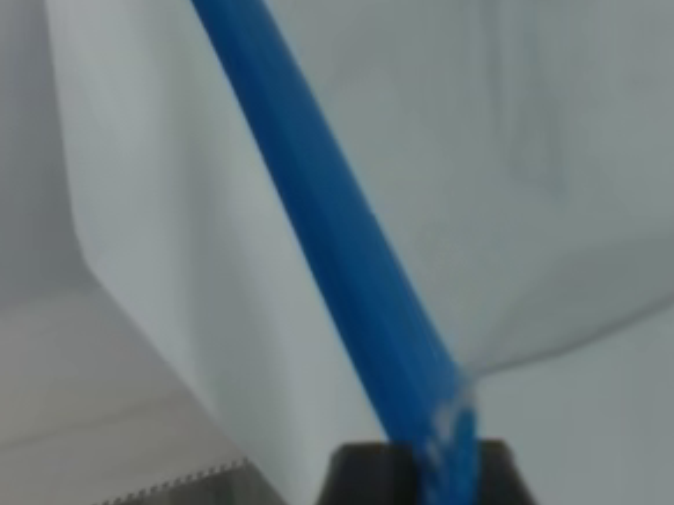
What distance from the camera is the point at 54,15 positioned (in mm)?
741

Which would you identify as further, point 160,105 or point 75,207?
point 75,207

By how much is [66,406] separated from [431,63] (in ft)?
3.252

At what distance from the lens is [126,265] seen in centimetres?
70.9

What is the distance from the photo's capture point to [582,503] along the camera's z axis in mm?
378

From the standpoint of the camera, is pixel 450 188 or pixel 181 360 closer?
pixel 450 188

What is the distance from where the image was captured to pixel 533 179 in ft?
1.185

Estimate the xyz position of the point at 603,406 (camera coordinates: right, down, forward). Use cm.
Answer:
(6.8, 3.9, 35.9)

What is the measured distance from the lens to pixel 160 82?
605 mm

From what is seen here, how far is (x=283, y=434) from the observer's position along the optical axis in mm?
558

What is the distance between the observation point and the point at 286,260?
51.8cm

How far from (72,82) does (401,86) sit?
359 mm

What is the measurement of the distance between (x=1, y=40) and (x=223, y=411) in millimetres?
308

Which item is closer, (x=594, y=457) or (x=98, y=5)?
(x=594, y=457)

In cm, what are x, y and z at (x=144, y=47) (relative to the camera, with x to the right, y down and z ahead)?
(-8.4, -9.0, 61.5)

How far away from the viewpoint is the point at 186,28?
1.840 ft

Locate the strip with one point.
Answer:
(260,105)

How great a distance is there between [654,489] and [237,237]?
25.1cm
